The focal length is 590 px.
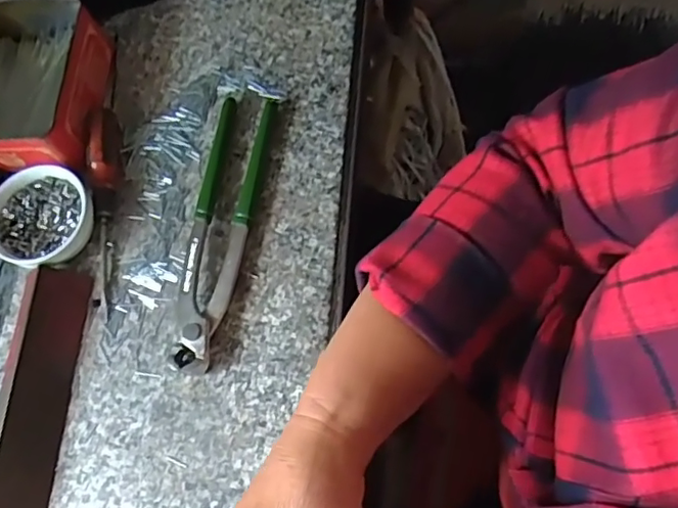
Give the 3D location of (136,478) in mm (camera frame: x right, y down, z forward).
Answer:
(-126, 140, 351)

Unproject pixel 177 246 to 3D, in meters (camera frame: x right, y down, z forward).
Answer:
(-0.113, -0.004, 0.406)

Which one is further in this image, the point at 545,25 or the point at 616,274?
the point at 545,25

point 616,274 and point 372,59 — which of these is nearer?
point 616,274

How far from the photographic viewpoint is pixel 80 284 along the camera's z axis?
40.0cm

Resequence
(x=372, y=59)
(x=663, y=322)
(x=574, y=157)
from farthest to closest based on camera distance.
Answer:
(x=372, y=59) > (x=574, y=157) > (x=663, y=322)

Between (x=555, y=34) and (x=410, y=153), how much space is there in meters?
0.59

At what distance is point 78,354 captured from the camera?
0.39 metres

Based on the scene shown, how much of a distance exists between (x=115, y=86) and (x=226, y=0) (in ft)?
0.38

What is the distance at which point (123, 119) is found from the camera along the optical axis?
45.3 centimetres

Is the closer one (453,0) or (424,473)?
(424,473)

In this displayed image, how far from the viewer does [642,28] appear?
125.2 centimetres

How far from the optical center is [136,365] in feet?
1.24

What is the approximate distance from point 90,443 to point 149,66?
290 mm

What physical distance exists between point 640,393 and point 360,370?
0.12 meters

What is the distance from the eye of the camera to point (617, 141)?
0.929 feet

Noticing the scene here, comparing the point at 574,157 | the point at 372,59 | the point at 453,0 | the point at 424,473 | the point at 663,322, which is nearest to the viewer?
the point at 663,322

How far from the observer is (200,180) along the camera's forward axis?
1.398ft

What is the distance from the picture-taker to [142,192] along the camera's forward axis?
0.43 m

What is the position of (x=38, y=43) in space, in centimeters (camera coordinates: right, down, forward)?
(-24.6, -17.1, 48.3)

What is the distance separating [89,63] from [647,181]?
38.2 cm

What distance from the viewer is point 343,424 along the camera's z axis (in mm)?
264

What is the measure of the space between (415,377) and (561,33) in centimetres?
123.0
